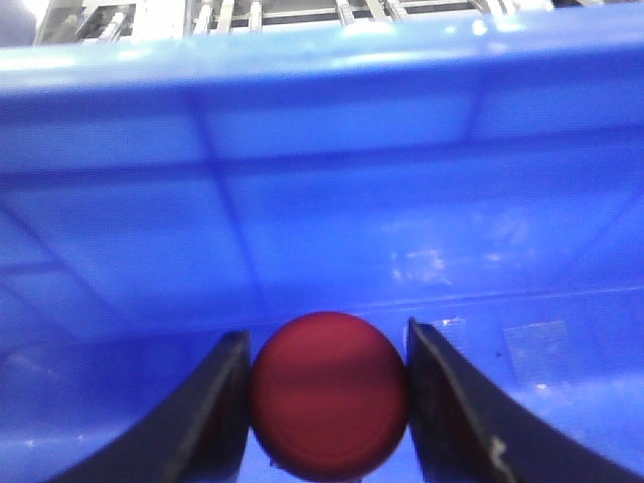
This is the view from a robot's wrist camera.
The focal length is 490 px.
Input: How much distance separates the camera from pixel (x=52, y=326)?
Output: 22.4 cm
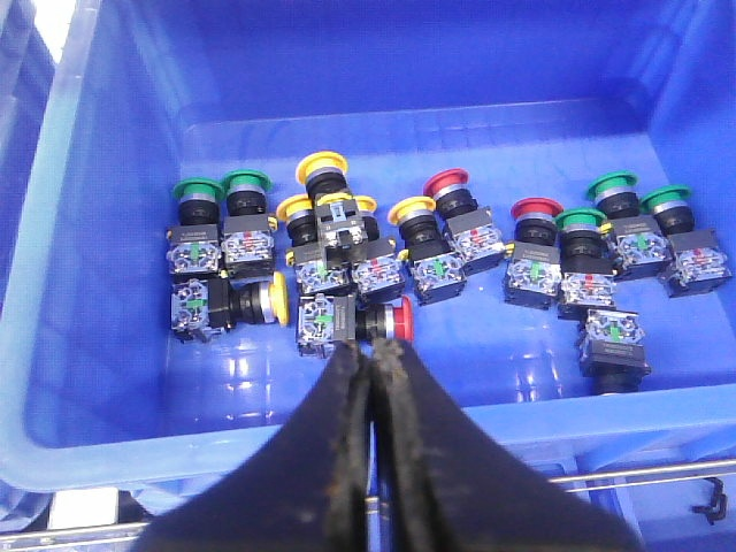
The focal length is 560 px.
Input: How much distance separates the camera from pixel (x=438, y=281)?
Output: 39.3 cm
